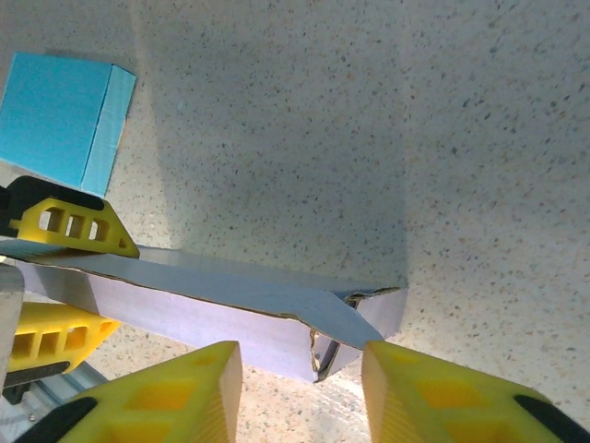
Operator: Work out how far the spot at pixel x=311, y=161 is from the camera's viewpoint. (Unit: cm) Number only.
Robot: 28.0
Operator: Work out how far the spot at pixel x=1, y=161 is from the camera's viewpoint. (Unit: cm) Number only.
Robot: 49.4
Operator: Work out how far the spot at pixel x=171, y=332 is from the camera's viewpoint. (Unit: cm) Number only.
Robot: 14.9
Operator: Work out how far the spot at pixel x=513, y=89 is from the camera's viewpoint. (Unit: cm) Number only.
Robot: 22.2
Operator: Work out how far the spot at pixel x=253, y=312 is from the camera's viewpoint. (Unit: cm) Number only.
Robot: 11.6
